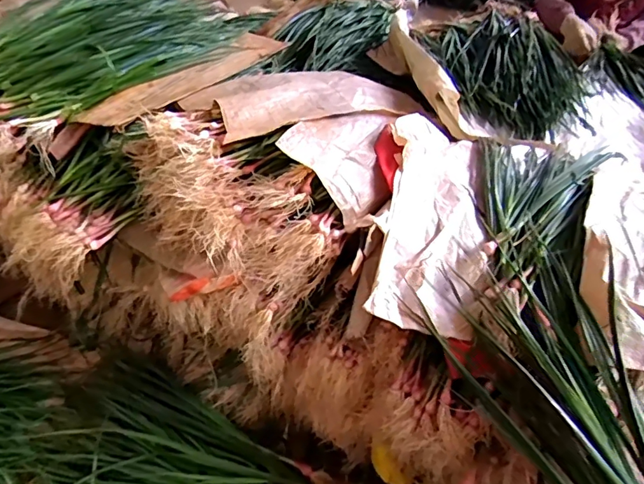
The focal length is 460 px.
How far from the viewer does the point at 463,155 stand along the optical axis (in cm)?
84.0

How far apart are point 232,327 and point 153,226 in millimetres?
199

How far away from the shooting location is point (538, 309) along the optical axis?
1.881 feet

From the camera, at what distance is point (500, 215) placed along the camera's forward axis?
2.324 ft

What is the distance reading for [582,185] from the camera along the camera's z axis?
720 mm

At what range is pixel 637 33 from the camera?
1.46 metres

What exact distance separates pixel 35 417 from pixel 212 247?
0.61 m

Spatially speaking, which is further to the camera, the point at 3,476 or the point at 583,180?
the point at 3,476

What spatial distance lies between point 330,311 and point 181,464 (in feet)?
1.28

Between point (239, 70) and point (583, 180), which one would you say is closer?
point (583, 180)

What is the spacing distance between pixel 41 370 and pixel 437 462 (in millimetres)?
841

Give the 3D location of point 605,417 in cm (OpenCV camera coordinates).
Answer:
(29.4, 18.2, 47.6)

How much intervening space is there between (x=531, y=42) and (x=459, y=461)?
97.1cm

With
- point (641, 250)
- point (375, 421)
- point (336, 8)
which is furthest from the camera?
point (336, 8)

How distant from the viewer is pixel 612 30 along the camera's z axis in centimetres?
138.6

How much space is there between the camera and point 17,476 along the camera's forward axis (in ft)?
2.84

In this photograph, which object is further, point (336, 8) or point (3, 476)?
point (336, 8)

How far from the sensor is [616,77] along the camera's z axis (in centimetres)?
125.1

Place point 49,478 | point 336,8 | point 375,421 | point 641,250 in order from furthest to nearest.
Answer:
point 336,8 > point 49,478 > point 375,421 > point 641,250

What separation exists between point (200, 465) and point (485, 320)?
1.860ft

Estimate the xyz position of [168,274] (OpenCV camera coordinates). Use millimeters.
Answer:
(-239, 51, 730)

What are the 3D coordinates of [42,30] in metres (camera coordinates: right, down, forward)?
(-0.499, -0.377, 0.834)

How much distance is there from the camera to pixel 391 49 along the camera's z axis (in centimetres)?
124.5
